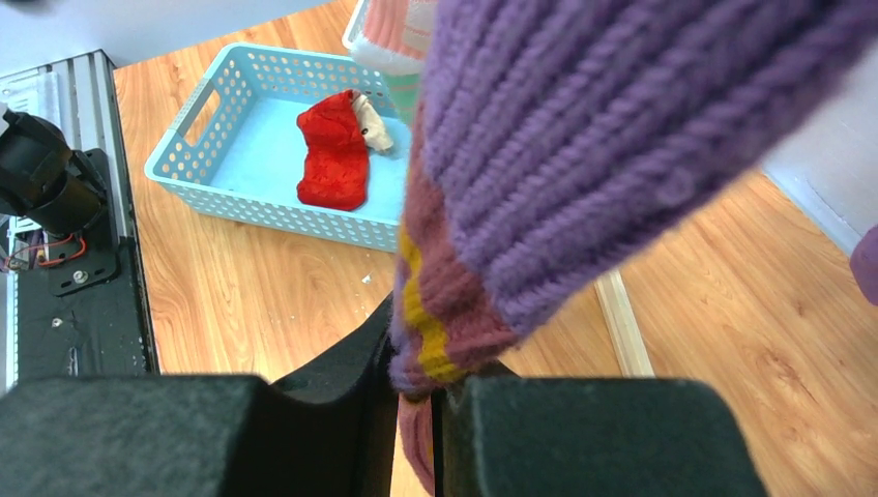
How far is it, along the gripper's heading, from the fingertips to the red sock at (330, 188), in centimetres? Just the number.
30.6
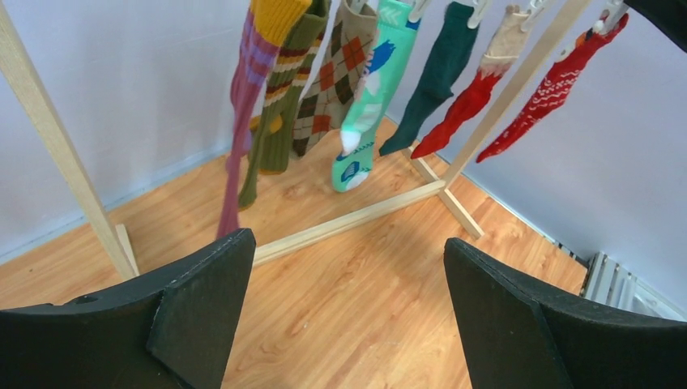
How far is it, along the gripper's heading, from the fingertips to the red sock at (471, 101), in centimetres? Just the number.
35.6
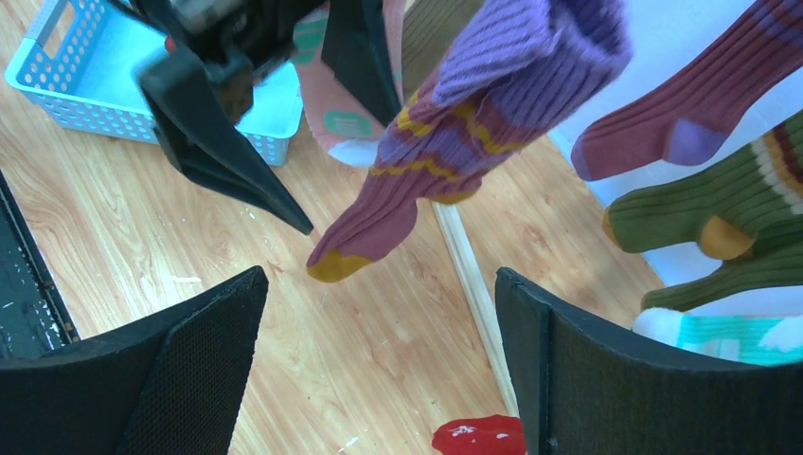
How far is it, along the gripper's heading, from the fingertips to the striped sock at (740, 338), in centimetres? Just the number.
4.7
